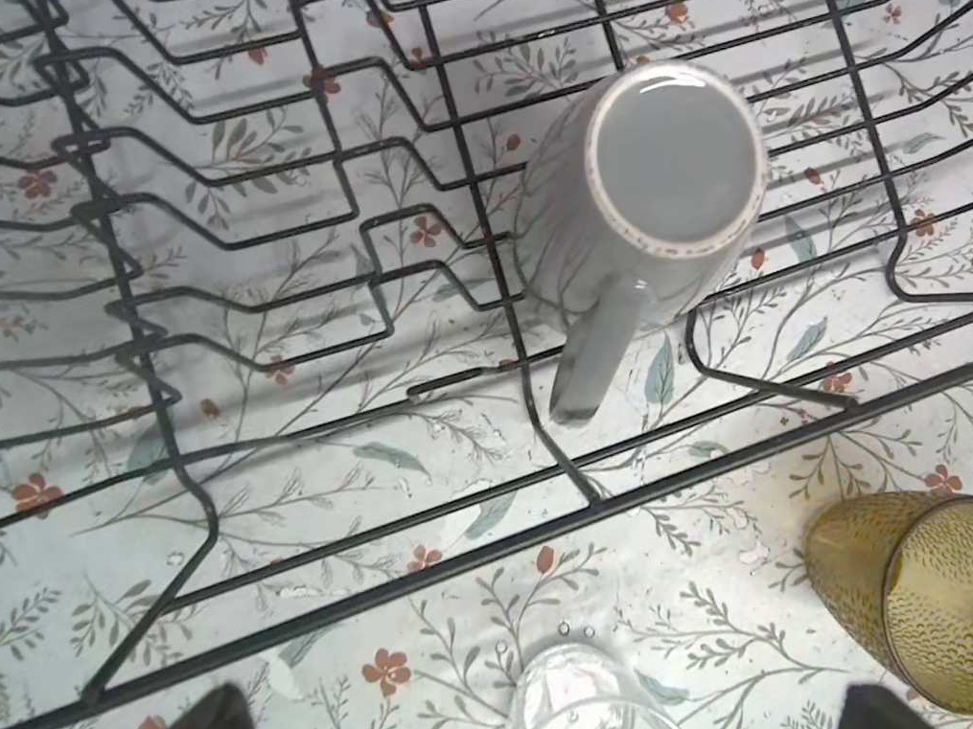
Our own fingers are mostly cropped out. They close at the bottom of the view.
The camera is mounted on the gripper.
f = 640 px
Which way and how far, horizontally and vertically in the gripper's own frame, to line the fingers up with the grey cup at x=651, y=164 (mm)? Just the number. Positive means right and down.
[+24, -52]
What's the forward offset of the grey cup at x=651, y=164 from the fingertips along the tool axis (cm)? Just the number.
11.8
